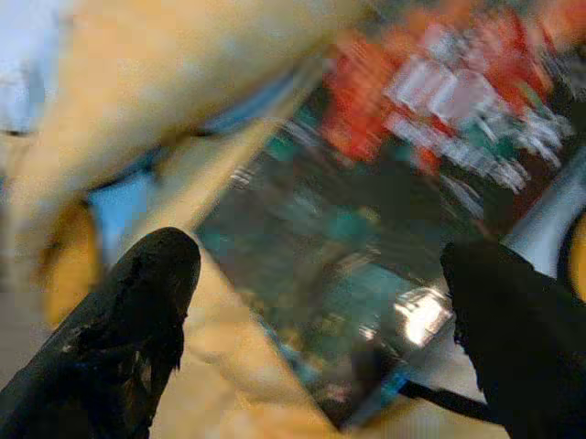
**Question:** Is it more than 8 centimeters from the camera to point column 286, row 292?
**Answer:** yes

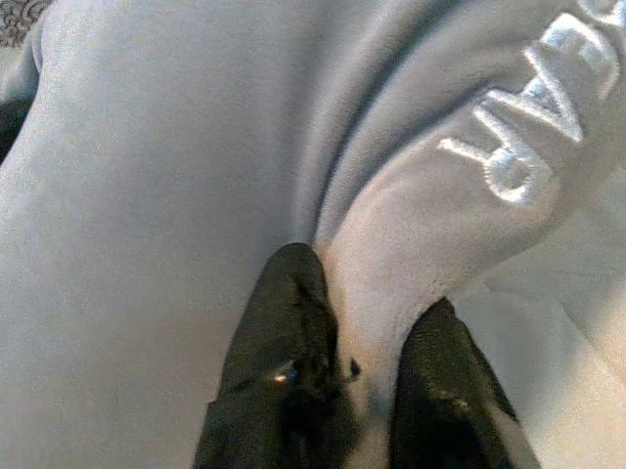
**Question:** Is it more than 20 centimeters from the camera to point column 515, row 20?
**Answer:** no

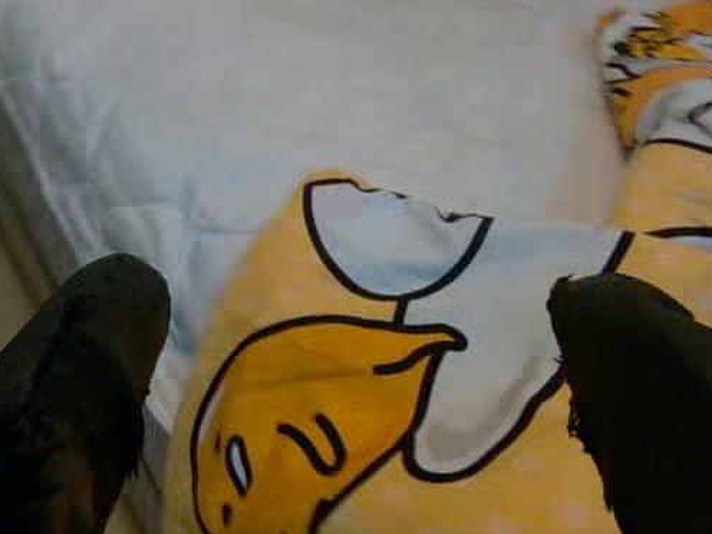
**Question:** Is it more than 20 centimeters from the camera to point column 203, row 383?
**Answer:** yes

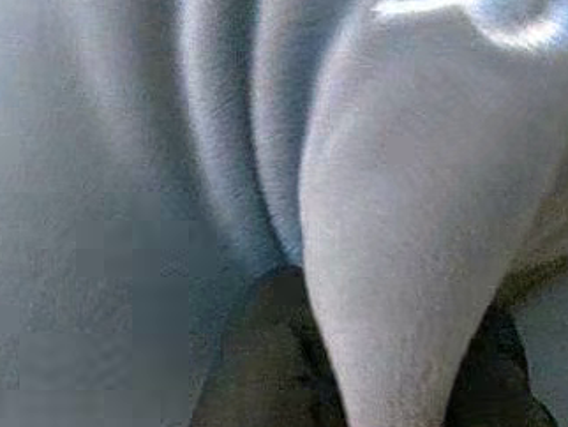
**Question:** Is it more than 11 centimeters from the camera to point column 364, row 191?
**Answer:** no

